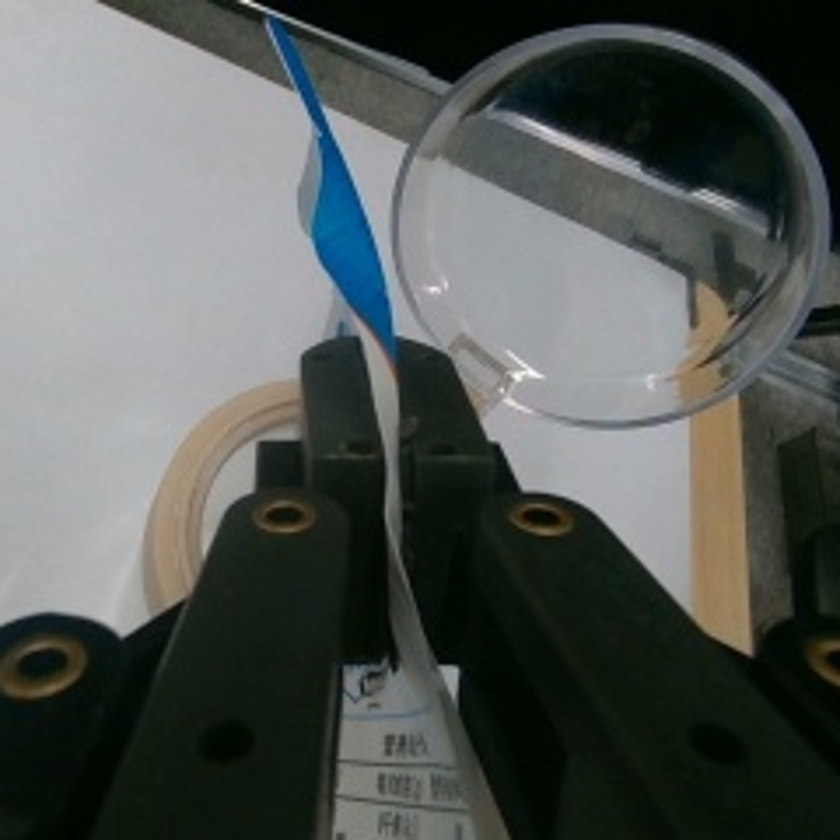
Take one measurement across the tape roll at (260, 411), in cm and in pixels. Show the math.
Physical size ≈ 5.2 cm
Opposite edges: (143, 584), (269, 382)
Size in the image = sqrt((269 - 143)^2 + (584 - 382)^2) = 238 px
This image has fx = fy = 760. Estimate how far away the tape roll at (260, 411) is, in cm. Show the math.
Distance = focal length * physical size / size in the image = 760 * 5.2 / 238 = 16.6 cm
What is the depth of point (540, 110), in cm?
14.7
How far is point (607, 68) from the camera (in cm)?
13.6
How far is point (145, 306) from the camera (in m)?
0.283
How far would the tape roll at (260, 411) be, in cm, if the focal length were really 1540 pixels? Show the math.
Distance = focal length * physical size / size in the image = 1540 * 5.2 / 238 = 33.6 cm
